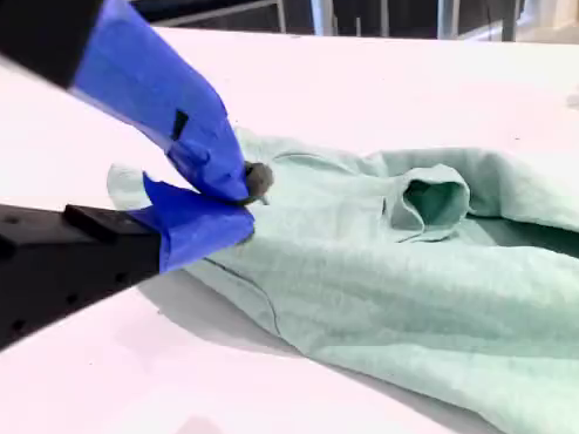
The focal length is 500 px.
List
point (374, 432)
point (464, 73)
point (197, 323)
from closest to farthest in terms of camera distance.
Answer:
point (374, 432) → point (197, 323) → point (464, 73)

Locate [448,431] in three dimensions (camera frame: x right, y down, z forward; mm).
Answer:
(40, 59, 126)

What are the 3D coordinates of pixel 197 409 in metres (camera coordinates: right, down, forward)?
(-0.026, 0.060, 0.143)

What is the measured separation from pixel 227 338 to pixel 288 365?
0.03 m

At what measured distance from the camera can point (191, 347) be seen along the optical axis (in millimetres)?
168

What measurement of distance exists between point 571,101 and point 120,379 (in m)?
0.34

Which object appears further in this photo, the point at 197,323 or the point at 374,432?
the point at 197,323

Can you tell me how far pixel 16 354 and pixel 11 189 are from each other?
0.18m

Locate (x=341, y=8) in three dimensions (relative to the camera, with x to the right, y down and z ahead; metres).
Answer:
(0.204, -0.892, 1.996)

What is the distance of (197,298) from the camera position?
192mm

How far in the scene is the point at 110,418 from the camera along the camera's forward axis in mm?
145

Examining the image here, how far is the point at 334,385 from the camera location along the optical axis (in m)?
0.14

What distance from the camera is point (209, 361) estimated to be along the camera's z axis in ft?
0.53

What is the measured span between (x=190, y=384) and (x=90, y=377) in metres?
0.03

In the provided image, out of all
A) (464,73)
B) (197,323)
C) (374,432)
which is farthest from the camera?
(464,73)

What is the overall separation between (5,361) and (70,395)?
0.117 feet

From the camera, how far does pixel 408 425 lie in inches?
5.09

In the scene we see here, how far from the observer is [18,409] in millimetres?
153

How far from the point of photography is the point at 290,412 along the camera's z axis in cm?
13.8

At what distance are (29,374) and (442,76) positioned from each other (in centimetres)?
42.2

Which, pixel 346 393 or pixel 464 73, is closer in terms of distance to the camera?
pixel 346 393

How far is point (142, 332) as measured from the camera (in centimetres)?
17.9

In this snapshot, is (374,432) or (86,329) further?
(86,329)
